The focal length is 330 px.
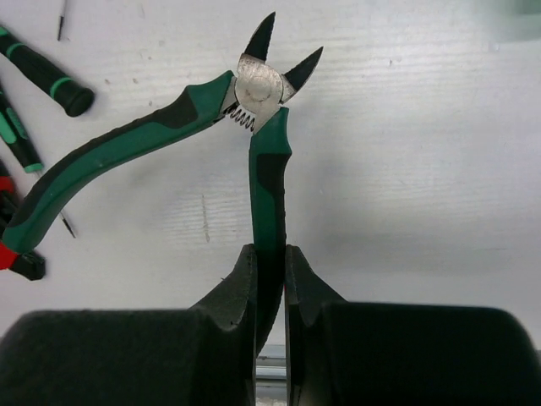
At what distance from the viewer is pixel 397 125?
0.177m

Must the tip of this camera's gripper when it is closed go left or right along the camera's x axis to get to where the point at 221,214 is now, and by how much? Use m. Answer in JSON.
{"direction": "left", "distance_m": 0.030}

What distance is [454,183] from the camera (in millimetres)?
178

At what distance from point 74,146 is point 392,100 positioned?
19.0 cm

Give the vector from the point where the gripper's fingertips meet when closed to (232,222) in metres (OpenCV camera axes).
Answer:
(-0.024, -0.013, 0.052)

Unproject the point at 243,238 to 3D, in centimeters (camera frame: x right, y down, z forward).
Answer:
(-1.9, 2.0, 20.1)

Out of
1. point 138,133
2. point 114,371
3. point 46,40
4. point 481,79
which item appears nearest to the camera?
point 114,371

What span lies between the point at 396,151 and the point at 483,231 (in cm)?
6.5

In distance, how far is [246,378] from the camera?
0.264 feet

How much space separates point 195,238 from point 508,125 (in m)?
0.183

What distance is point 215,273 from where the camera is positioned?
209mm

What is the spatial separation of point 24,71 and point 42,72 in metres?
0.013

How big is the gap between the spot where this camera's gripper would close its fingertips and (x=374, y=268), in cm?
7.6

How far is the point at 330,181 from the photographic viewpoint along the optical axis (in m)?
0.187

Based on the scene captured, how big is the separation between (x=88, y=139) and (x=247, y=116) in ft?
0.431

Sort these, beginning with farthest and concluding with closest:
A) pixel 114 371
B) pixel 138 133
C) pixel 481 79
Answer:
1. pixel 481 79
2. pixel 138 133
3. pixel 114 371

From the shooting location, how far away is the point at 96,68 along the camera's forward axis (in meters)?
0.193

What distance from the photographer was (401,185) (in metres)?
0.182

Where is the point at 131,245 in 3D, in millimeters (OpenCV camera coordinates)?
(-92, 26, 213)

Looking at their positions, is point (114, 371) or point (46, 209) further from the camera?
point (46, 209)

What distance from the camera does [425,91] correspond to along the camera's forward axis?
0.562ft

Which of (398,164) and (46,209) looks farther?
(398,164)

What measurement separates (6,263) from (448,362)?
270mm

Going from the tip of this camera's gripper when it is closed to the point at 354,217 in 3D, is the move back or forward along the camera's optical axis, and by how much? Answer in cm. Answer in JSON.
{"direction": "forward", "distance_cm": 4.1}

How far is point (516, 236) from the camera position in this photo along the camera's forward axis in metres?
0.179

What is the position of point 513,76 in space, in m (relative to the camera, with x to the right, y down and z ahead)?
(0.119, -0.064, 0.164)
